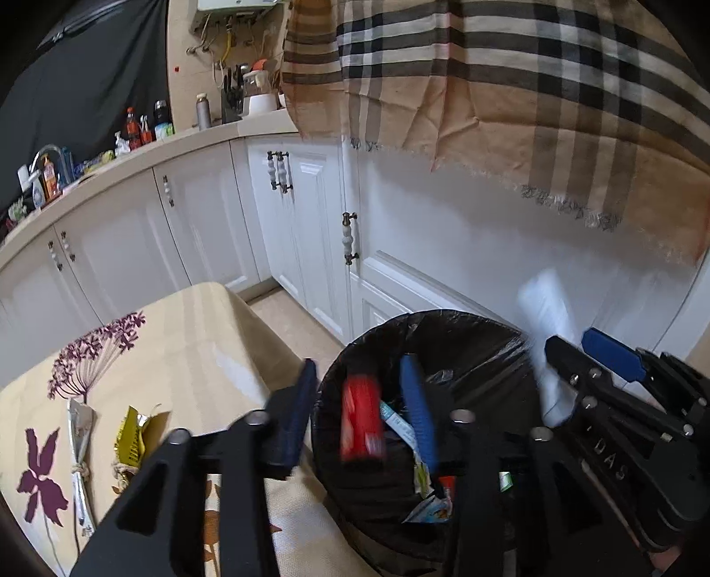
The range from the camera to the point at (359, 224) is five hundred twenty-nine millimetres.
The camera sees the point at (534, 116) at a depth of one hundred sixty-four millimetres.
From where the picture was taken, the point at (137, 385) is about one hundred fifty-seven millimetres away.
From where the picture was taken, the point at (346, 451) is about two hundred twenty-eight millimetres away.
